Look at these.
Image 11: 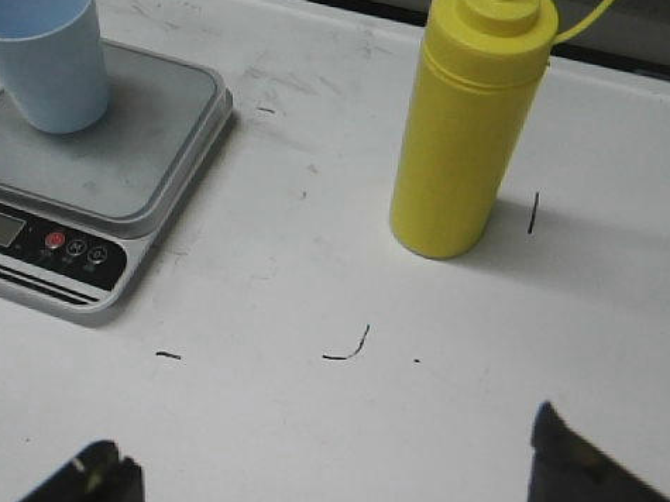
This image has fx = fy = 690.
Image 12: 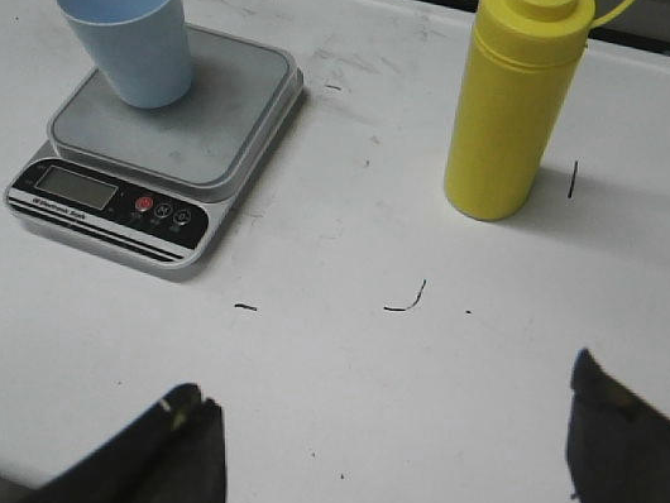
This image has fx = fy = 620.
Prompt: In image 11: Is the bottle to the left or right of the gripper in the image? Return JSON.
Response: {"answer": "right"}

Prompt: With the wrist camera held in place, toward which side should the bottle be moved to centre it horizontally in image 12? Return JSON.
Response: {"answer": "left"}

